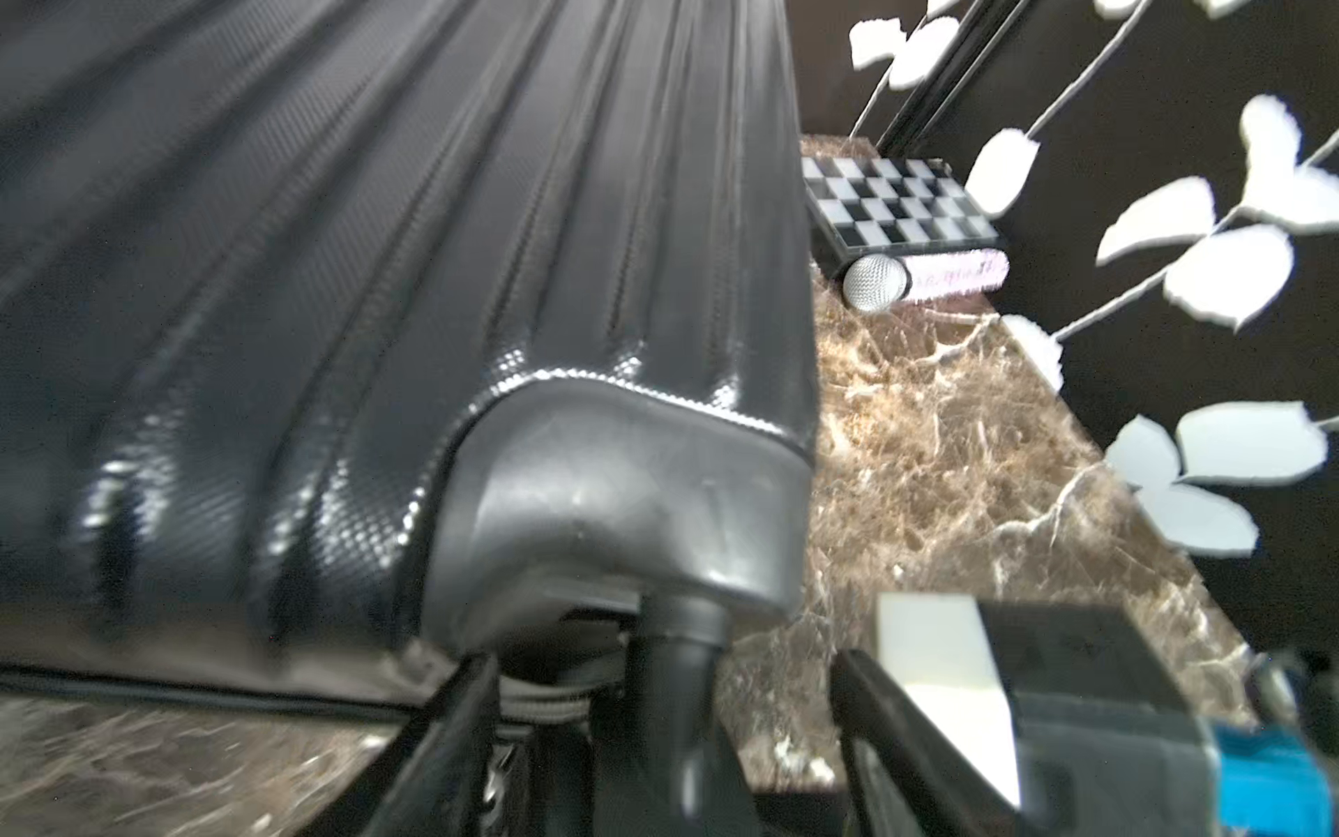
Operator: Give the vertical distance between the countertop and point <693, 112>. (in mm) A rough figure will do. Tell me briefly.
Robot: It's 209 millimeters up.
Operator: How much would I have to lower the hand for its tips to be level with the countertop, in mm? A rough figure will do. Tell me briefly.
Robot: The drop is 183 millimeters.
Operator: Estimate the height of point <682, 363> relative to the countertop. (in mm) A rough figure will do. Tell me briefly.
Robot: Its height is 207 millimeters.
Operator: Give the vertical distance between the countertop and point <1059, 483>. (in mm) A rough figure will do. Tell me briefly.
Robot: Its height is 0 millimeters.
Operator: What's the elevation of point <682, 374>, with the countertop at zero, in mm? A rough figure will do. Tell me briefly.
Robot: Its height is 207 millimeters.
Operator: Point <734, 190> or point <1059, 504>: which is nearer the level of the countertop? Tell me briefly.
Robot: It's point <1059, 504>.
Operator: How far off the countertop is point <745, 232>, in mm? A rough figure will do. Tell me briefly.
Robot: Its height is 209 millimeters.
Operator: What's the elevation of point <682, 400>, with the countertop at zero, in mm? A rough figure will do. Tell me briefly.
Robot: It's 206 millimeters up.
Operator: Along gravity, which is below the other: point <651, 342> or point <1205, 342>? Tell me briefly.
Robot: Point <1205, 342> is lower.
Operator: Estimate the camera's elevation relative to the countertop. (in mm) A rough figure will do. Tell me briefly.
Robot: The camera is at 286 millimeters.
